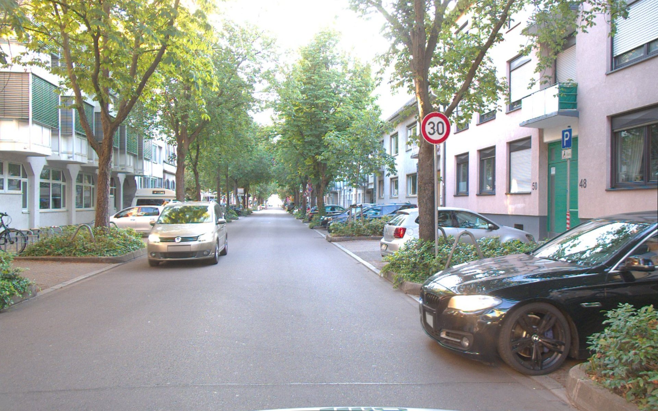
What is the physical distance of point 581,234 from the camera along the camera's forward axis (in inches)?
260

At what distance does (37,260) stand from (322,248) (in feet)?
29.9

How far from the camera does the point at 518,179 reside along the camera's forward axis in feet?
69.2

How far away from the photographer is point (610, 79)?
1497 cm

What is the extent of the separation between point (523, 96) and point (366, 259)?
936 cm

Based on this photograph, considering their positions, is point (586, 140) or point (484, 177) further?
point (484, 177)

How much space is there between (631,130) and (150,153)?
3540 centimetres

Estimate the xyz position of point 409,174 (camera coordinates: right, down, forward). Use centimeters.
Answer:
(516, -185, 3830)

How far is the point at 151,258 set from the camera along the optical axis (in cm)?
1667

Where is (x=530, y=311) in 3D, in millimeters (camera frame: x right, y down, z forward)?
(1814, 964, 5123)

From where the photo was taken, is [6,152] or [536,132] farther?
[6,152]

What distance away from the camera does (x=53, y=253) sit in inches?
593

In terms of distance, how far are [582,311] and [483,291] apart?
2.99 ft

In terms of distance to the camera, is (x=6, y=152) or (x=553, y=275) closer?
(x=553, y=275)

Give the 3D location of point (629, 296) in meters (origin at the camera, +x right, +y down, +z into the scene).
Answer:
(2.67, 0.81, 5.02)

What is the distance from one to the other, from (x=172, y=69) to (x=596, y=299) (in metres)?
13.1

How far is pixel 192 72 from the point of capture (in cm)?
1517

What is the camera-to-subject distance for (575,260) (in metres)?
5.77

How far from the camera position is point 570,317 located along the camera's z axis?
5327 mm

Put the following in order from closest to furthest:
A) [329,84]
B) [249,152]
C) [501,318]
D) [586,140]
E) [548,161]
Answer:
[501,318] → [586,140] → [548,161] → [329,84] → [249,152]

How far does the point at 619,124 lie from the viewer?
48.4ft

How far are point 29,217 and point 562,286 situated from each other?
25.3 meters

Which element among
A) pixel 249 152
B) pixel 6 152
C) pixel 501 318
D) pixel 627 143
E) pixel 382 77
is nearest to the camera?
pixel 501 318
